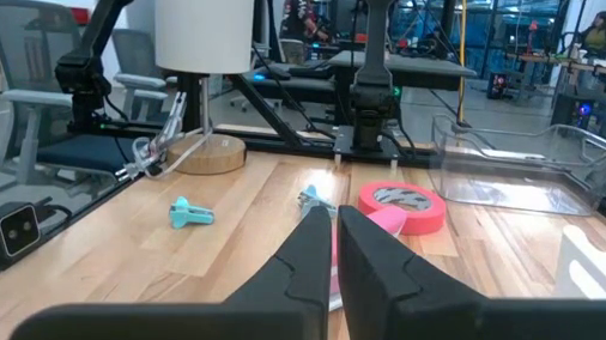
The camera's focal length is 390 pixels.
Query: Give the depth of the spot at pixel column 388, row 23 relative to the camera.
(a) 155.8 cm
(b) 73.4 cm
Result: b
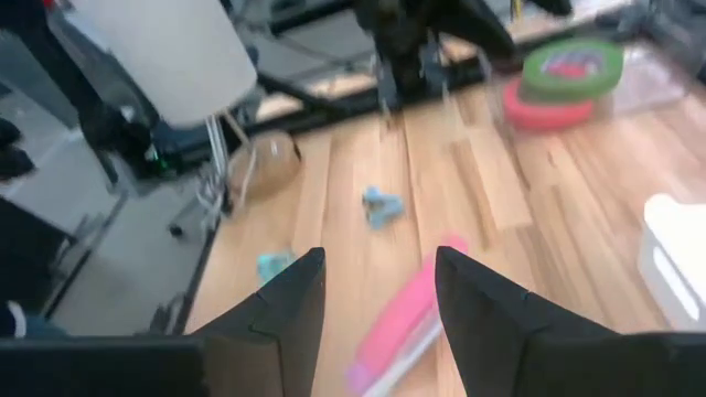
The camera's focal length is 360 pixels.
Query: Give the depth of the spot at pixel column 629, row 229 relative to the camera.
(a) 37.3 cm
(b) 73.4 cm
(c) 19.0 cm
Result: a
